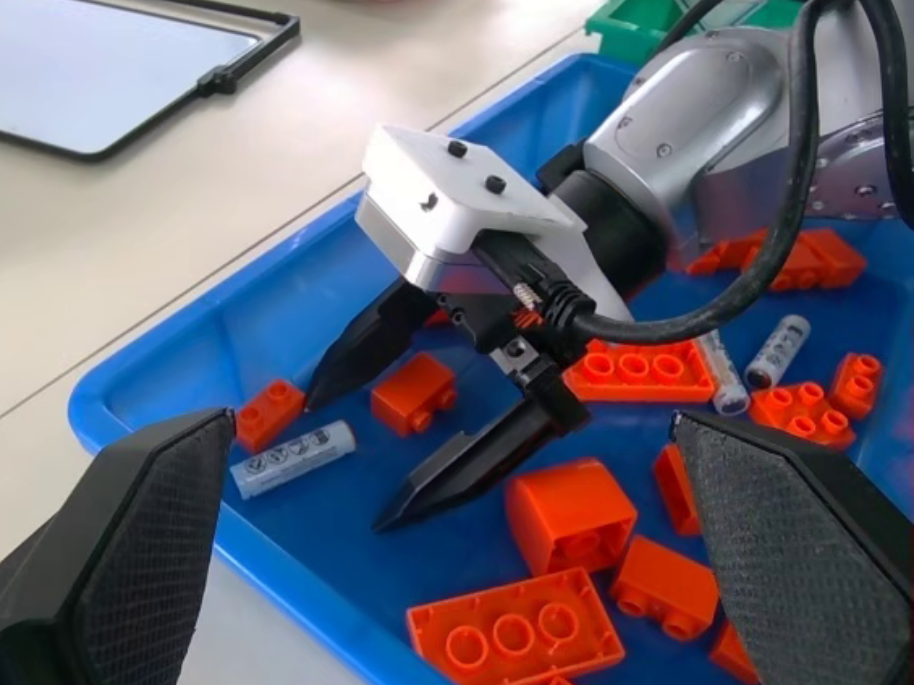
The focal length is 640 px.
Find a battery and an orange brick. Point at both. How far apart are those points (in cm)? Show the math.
Battery: at (287, 460), depth ≈ 23.2 cm
Orange brick: at (570, 515), depth ≈ 19.8 cm
Gap in the image plane ≈ 9.5 cm
Depth gap = 23.2 - 19.8 = 3.4 cm
Distance = sqrt(gap in the image plane^2 + depth gap^2) = sqrt(9.5^2 + 3.4^2) = 10.1 cm
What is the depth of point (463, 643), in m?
0.19
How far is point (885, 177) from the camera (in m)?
0.18
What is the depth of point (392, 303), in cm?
24.3
